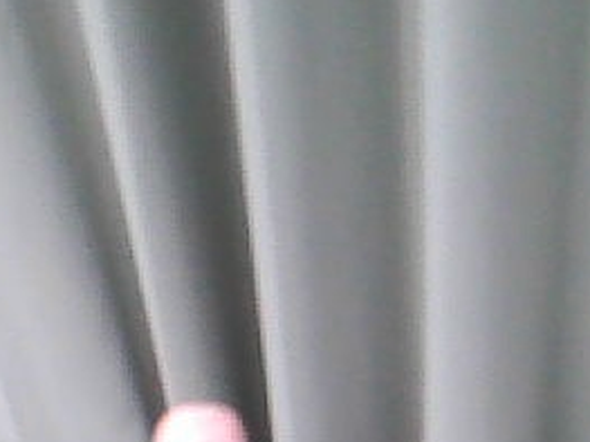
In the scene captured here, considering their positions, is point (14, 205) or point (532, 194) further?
point (14, 205)

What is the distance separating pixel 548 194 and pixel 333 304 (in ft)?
0.428

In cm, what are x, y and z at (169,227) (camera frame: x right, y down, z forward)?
(-6.7, 0.3, 58.9)

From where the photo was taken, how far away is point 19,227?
1.998 feet

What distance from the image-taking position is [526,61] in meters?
0.481

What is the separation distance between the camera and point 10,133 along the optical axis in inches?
23.02

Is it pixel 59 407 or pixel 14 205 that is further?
pixel 59 407

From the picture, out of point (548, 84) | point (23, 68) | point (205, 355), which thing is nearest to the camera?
point (548, 84)

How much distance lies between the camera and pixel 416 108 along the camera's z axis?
53.0 cm

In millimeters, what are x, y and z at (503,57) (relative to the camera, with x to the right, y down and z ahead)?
(86, -67, 477)

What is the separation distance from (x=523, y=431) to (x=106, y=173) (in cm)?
26.0

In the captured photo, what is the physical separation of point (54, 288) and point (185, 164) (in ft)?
0.371

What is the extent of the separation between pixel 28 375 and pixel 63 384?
0.088ft

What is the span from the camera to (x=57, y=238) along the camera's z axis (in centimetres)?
61.2

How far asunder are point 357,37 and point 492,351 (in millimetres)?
165

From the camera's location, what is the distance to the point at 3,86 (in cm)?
57.3

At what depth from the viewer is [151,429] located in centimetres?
67.3

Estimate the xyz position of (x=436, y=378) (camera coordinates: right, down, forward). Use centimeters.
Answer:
(7.1, 7.9, 56.3)

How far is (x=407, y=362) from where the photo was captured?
24.03 inches

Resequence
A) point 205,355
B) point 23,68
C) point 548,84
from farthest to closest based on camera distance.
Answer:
point 205,355 > point 23,68 > point 548,84

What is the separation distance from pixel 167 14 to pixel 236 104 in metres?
0.055

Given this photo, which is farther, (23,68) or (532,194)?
(23,68)

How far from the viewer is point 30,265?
0.619 m
